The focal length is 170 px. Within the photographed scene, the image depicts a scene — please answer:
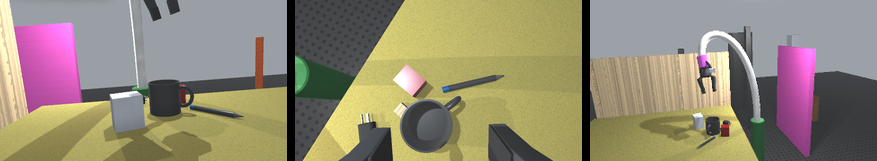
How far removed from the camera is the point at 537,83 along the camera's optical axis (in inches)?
15.08

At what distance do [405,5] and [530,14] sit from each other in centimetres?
29.7

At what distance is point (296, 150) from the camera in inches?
39.06

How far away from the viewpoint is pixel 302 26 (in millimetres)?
1101

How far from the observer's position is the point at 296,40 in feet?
3.560

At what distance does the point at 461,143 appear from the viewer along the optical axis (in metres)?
0.357

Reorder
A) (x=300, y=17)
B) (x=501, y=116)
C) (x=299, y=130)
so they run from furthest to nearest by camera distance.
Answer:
1. (x=300, y=17)
2. (x=299, y=130)
3. (x=501, y=116)

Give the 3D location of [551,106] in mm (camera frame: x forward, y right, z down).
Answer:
(377, 250, 59)

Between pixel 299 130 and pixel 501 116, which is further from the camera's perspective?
pixel 299 130

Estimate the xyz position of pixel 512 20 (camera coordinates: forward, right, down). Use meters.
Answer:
(0.403, 0.175, -0.143)

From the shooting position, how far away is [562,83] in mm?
385

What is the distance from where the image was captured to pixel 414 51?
382mm

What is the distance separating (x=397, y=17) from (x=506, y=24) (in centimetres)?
25.5

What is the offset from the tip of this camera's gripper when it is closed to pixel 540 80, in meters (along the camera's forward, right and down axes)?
(0.273, 0.231, -0.041)

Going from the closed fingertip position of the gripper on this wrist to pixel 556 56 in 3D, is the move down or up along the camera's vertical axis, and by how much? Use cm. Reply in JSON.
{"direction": "up", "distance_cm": 9.6}

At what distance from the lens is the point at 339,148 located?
0.346 meters

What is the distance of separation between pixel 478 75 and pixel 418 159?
0.718ft

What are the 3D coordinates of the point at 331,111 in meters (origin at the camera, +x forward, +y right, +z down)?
(1.032, -0.653, 0.187)

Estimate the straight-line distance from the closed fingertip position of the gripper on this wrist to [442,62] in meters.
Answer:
0.282

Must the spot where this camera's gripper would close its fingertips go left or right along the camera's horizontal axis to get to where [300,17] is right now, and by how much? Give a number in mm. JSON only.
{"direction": "left", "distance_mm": 902}

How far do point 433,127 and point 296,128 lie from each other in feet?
3.535

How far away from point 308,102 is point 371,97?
936 mm

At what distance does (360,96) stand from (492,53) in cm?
30.6

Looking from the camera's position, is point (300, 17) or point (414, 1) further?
point (300, 17)

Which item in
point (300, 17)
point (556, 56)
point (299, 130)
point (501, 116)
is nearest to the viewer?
point (501, 116)

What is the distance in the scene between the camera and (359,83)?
36.7 centimetres

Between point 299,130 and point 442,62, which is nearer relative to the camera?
point 442,62
